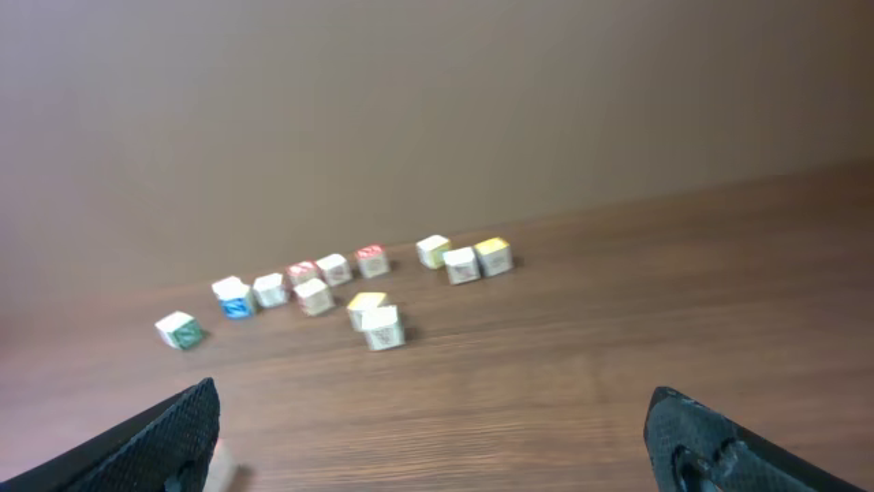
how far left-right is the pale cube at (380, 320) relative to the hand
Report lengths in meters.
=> About 0.053 m to the left.
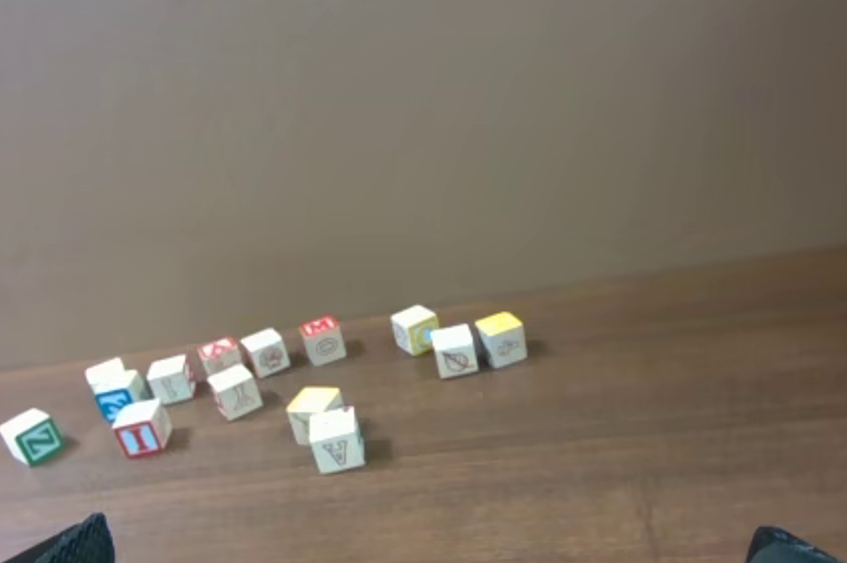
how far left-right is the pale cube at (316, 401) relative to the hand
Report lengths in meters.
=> About 0.081 m to the left.
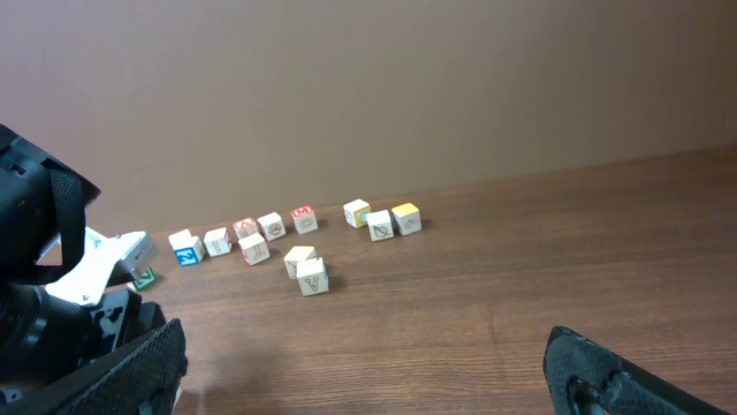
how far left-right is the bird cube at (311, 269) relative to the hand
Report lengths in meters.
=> About 0.063 m to the left.
